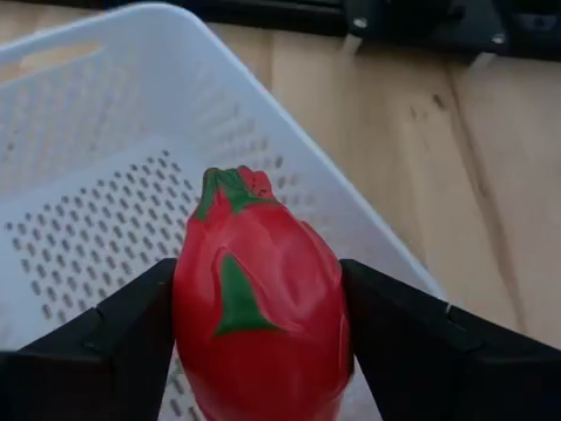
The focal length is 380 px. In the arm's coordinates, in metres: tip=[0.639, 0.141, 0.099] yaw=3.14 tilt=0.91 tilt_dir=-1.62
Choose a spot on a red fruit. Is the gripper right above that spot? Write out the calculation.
Red fruit: at (259, 306)
Where the gripper would land: (259, 279)
Offset right in the image ≈ -0.004 m
Offset up in the image ≈ -0.015 m
Image right, in the arm's axes = (cos(yaw), sin(yaw)) = (cos(3.14), sin(3.14)) = (-1.000, 0.002)
Image up, in the arm's axes = (-sin(yaw), cos(yaw)) = (-0.002, -1.000)
Move = offset right × image right + offset up × image up = -0.004 × (-1.000, 0.002) + (-0.015) × (-0.002, -1.000) = (0.004, 0.015) m
Target = tip + move = (0.639, 0.141) + (0.004, 0.015) = (0.643, 0.156) m
Length of the move = √(0.004² + 0.015²) = 0.016 m
Lined up (within 0.02 m)? 0.016 < 0.02, so yes
